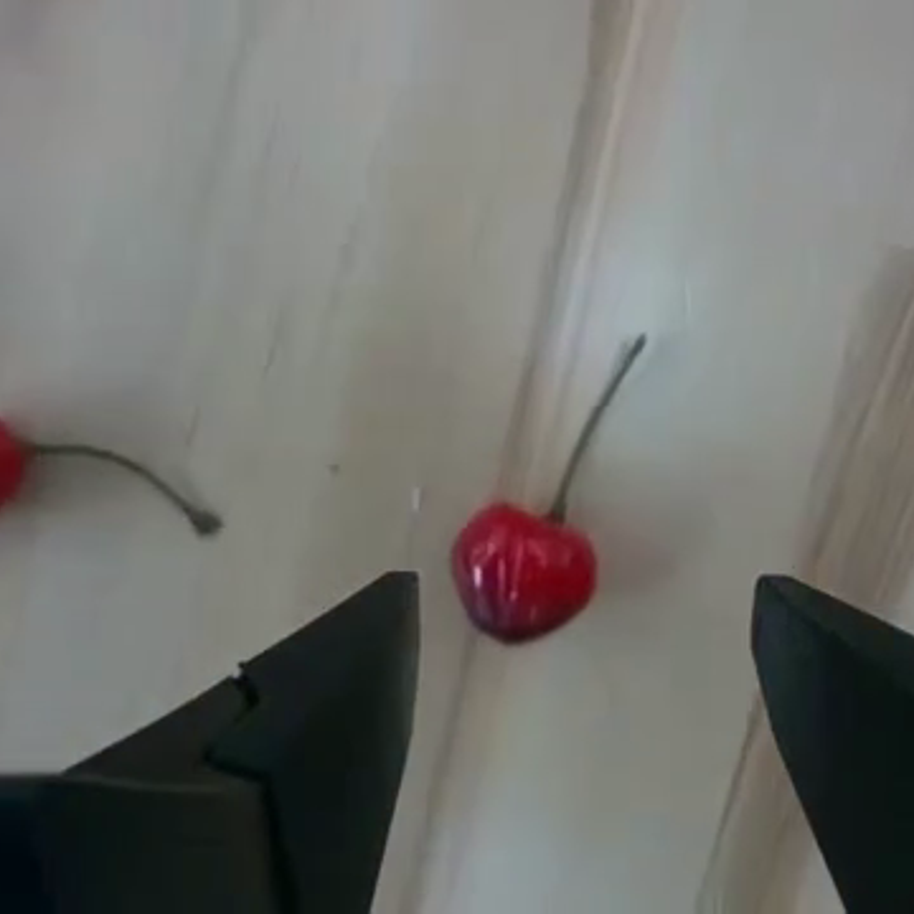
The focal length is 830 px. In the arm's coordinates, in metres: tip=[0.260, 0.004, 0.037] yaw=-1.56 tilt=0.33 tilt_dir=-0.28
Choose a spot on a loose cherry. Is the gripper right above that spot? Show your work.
Loose cherry: at (526, 569)
Where the gripper would land: (561, 576)
Error right in the image ≈ -0.006 m
Error up in the image ≈ 0.002 m
Image right, in the arm's axes = (cos(yaw), sin(yaw)) = (cos(-1.56), sin(-1.56)) = (0.011, -1.000)
Image up, in the arm's axes = (-sin(yaw), cos(yaw)) = (1.000, 0.011)
Move = error right · image right + error up · image up = -0.006 · (0.011, -1.000) + 0.002 · (1.000, 0.011) = (0.002, 0.006) m
Goal = tip + move = (0.260, 0.004) + (0.002, 0.006) = (0.262, 0.010) m
Length of the move = √(0.002² + 0.006²) = 0.006 m
Lined up (within 0.02 m)? 0.006 < 0.02, so yes
